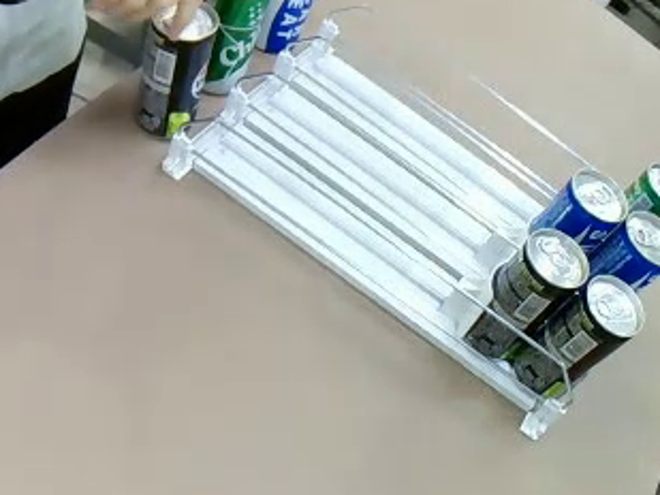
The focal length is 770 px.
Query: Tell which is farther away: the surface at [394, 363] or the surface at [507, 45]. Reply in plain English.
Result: The surface at [507, 45] is the farther one.
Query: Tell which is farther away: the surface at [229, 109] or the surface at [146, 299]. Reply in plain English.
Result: The surface at [229, 109] is the farther one.
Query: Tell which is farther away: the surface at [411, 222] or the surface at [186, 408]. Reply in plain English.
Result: The surface at [411, 222] is the farther one.
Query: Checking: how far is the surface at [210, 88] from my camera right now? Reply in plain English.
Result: Roughly 0.686 m.
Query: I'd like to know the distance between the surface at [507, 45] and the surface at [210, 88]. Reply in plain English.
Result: 0.397 m or so.
